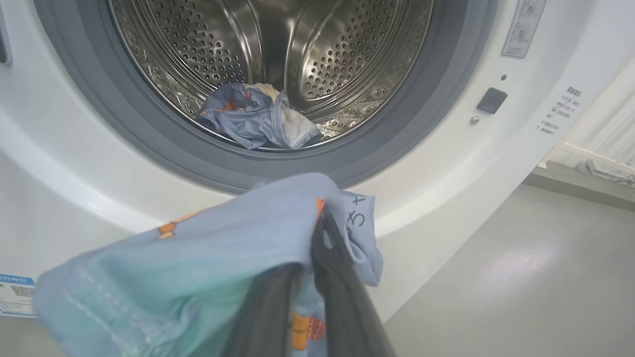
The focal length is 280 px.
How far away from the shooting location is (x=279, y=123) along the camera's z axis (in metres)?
0.330

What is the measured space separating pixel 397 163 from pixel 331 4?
1.257ft

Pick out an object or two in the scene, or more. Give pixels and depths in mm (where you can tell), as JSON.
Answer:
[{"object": "garment", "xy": [194, 271]}, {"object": "steel drum", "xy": [350, 37], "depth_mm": 567}]

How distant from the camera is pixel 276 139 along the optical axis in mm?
324

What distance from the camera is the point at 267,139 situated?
1.070 feet

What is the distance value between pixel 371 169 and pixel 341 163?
0.109 ft

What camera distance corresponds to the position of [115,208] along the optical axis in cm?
25.9

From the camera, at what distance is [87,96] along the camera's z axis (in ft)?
0.690

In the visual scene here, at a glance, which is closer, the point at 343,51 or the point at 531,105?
the point at 531,105

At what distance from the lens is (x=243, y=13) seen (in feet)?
1.672

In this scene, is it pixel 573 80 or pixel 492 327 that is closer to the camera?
pixel 573 80

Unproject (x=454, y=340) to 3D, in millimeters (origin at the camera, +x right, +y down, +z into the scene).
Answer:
(336, 400, 681)

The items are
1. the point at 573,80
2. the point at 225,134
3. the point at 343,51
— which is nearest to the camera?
the point at 573,80

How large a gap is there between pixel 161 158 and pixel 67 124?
2.88 inches

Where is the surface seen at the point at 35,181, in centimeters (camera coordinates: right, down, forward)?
(-23.2, 0.2, 21.9)

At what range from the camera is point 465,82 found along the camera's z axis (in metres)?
0.255

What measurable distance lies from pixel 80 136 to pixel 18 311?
0.329 m

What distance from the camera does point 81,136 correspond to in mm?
222
